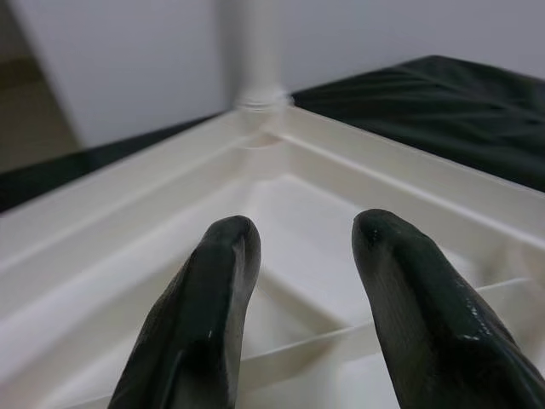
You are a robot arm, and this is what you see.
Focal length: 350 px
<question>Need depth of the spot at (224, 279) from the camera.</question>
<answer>I'd say 6.6cm.</answer>
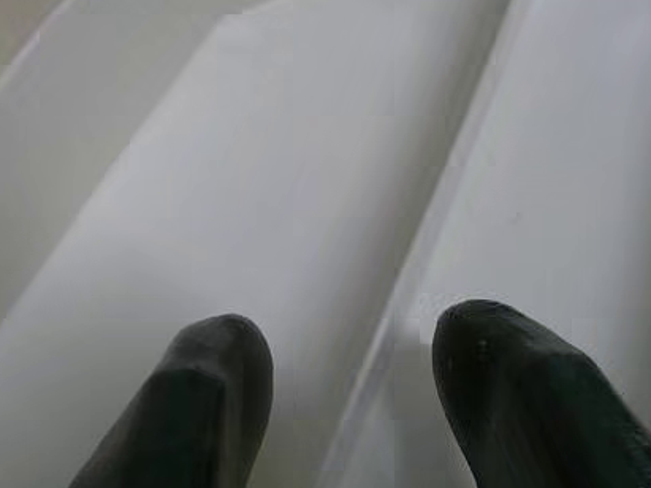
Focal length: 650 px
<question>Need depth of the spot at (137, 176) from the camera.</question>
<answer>I'd say 15.2cm.</answer>
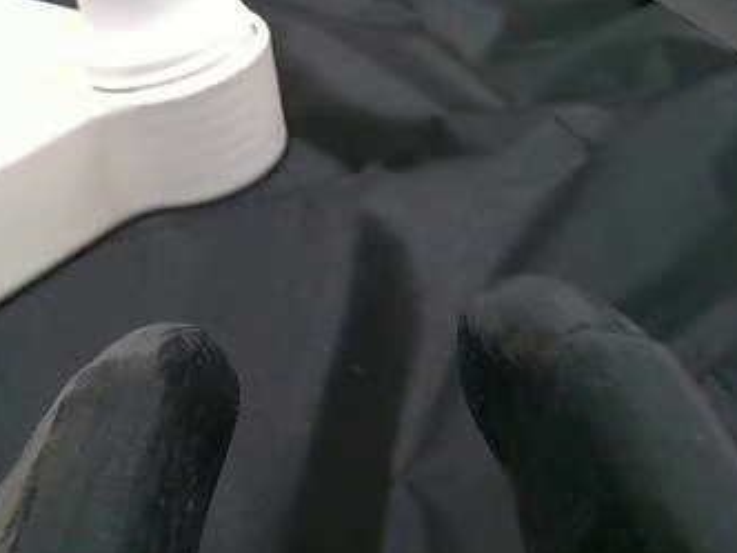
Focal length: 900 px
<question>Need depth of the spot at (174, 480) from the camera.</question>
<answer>I'd say 7.3cm.</answer>
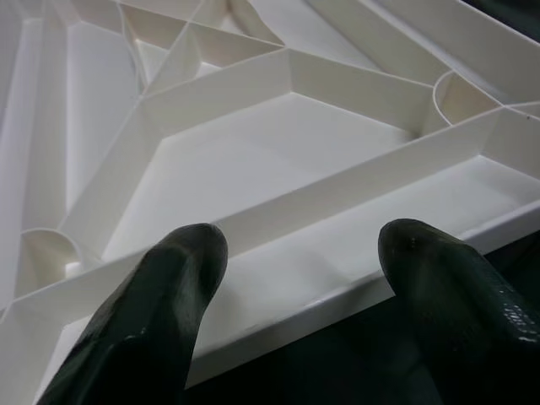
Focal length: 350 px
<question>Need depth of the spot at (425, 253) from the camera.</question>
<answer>I'd say 7.8cm.</answer>
